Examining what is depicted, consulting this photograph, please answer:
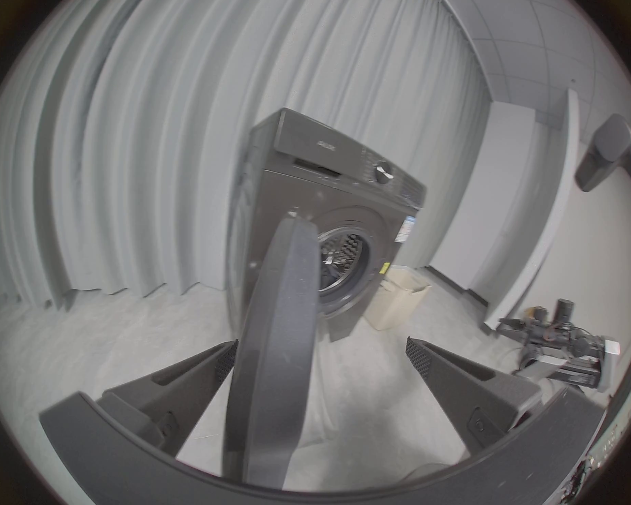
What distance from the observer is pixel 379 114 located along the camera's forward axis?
0.843 meters

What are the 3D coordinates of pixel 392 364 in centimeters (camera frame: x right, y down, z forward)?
(42.4, 61.8, 82.6)

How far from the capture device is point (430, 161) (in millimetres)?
1265

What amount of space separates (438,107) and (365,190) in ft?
4.725

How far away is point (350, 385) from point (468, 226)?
2.594 metres

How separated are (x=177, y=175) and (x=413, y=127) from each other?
144.7cm

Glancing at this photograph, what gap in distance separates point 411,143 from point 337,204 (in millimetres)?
1134

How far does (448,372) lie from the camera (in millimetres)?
51

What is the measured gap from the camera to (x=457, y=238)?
213.8 centimetres

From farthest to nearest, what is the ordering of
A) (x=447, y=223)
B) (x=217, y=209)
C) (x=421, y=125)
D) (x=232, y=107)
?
(x=447, y=223) > (x=421, y=125) > (x=217, y=209) > (x=232, y=107)

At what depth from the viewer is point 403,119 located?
0.927 meters

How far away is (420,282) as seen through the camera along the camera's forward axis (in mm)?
1141

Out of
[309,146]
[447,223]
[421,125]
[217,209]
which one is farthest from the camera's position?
[447,223]

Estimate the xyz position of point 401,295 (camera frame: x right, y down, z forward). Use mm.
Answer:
(486, 245, 920)

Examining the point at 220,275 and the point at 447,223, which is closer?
the point at 220,275

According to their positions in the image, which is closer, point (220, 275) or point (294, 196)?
point (294, 196)

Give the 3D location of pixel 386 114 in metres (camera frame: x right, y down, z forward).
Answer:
(0.425, -0.840, 0.854)

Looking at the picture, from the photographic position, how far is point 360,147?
1.250ft

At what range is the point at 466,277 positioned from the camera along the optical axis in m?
2.093

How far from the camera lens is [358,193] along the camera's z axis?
17.32 inches

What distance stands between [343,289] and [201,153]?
824mm

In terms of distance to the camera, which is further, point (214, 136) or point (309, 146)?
point (214, 136)

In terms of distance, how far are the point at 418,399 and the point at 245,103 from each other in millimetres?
1547
